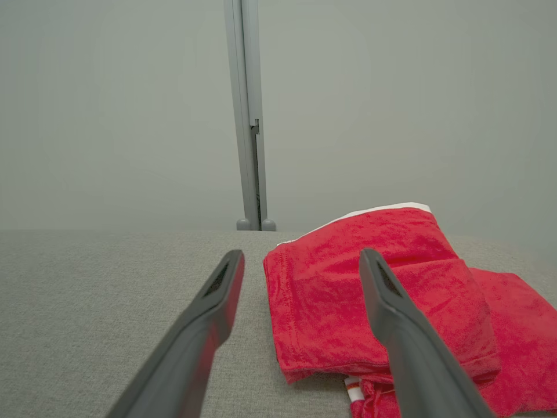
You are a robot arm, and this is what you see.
- deeper object, the surface at <142, 43> vs the surface at <16, 360>: The surface at <142, 43>.
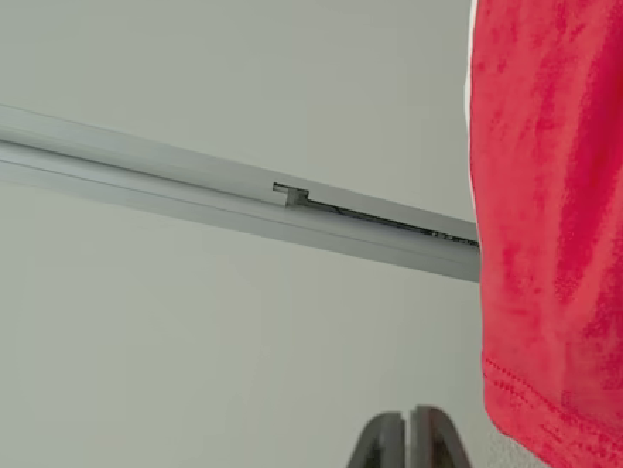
- deeper object, the surface at <616, 392> vs the surface at <156, 430>: The surface at <156, 430>.
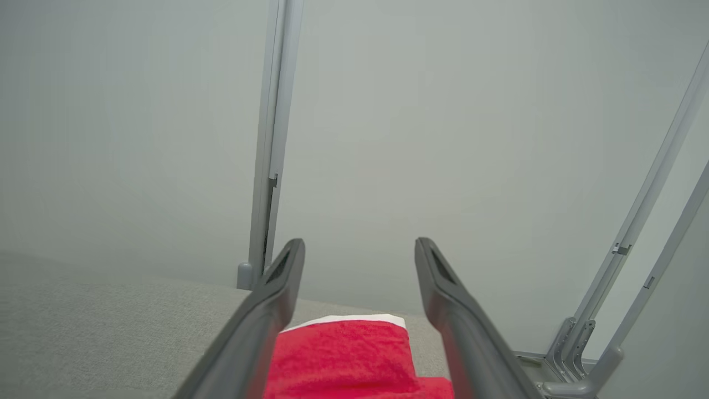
- deeper object, the surface at <189, 49> vs the surface at <361, 325>: The surface at <189, 49>.
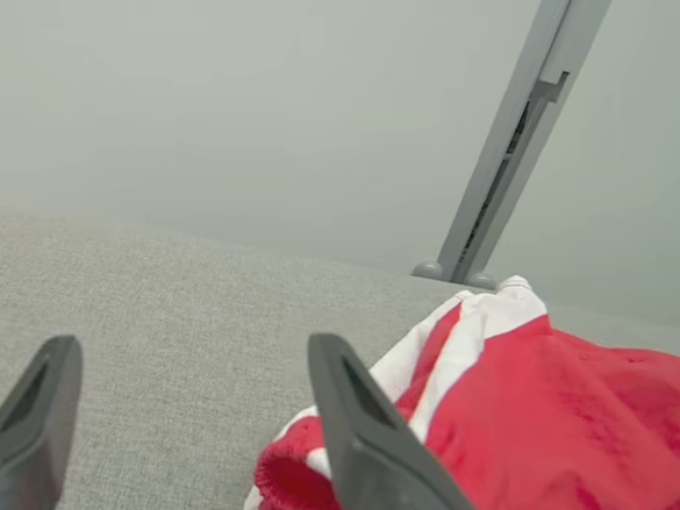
- deeper object, the surface at <575, 248> vs the surface at <538, 423>: The surface at <575, 248>.
